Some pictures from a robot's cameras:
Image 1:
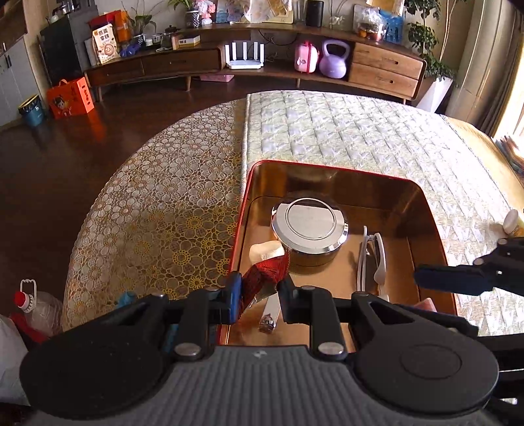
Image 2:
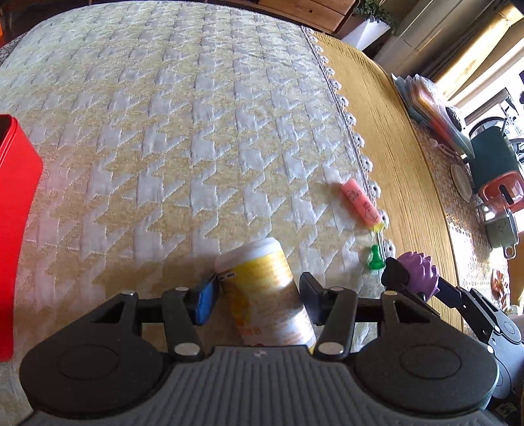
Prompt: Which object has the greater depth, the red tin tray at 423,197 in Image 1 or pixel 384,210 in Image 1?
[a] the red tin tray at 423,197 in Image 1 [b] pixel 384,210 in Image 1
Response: b

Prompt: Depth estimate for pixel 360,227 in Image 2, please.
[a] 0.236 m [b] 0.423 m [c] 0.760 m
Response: a

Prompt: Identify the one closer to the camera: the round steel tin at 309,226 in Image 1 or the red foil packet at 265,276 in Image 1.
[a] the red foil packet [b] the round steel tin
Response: a

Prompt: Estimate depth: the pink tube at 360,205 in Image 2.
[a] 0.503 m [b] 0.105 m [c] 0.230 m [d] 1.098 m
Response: c

